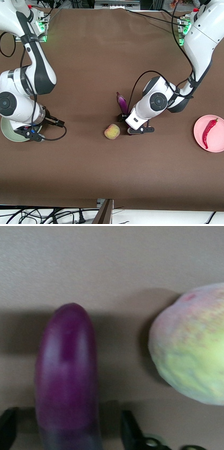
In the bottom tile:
**Would the gripper have to move left or right to meet the peach at (x=203, y=344)?
[a] left [b] right**
[b]

**For this image, determine the depth of the peach at (x=203, y=344).
[a] 109 mm [b] 203 mm**
[a]

**In the end effector frame, what up/down move lines me up with the peach at (x=203, y=344)?
[a] 64 mm down [b] 64 mm up**
[b]

